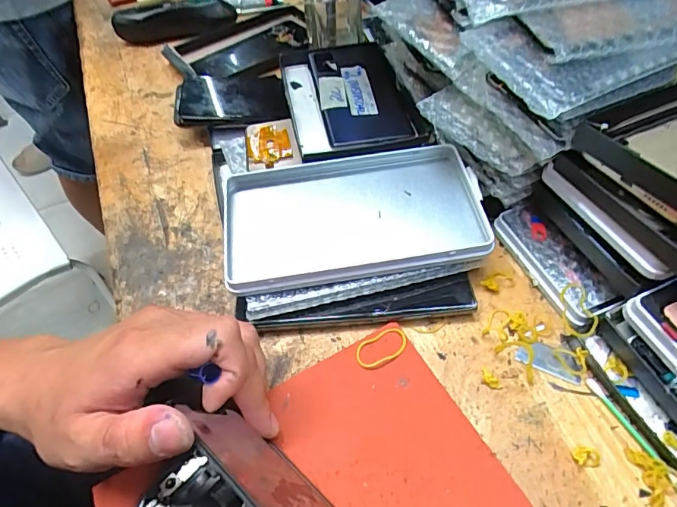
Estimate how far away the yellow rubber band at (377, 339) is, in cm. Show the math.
Endpoints: (356, 361), (406, 335)
True size ≈ 3.6 cm
Apparent size = √((406 - 356)² + (361 - 335)²) = 56 px
Focal length ≈ 450 px
Depth = focal length × true size / apparent size = 450 × 3.6 / 56 = 28.9 cm
